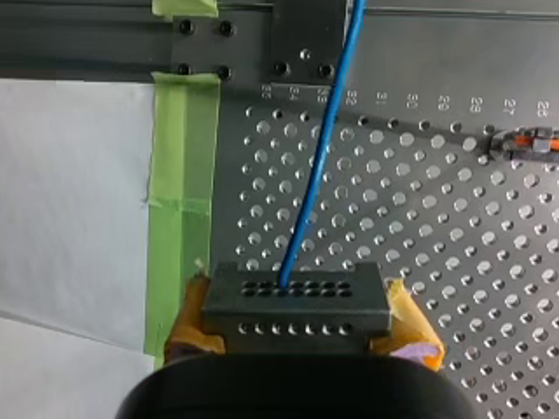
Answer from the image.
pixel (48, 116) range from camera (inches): 16
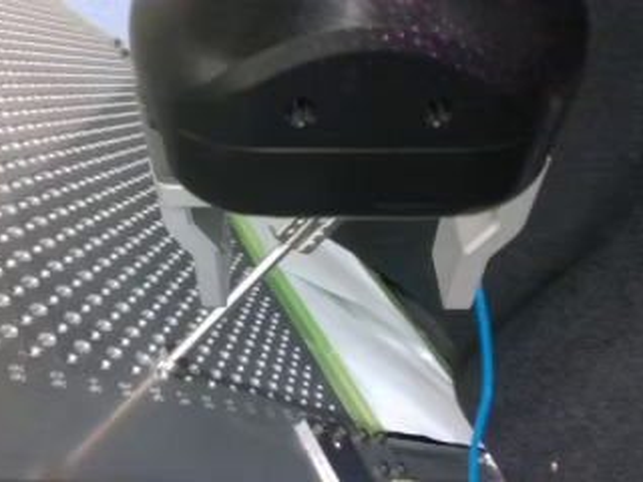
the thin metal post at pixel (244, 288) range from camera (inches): 13
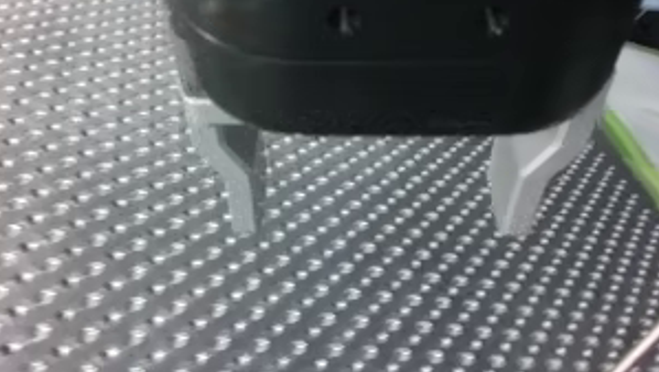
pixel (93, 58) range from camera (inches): 19
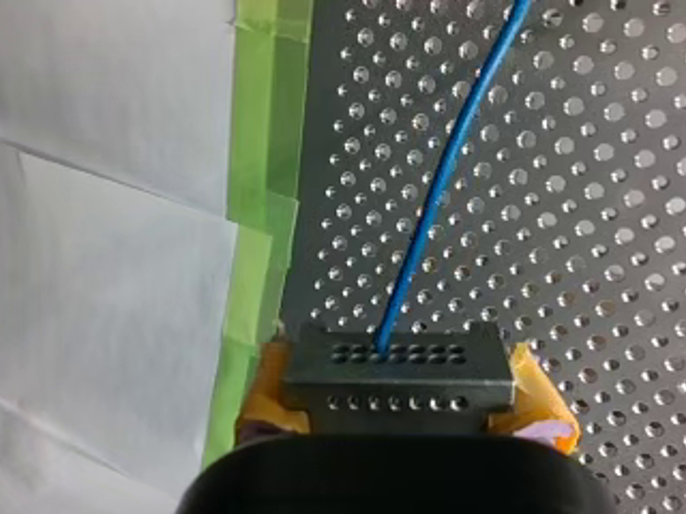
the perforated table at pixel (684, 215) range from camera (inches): 12
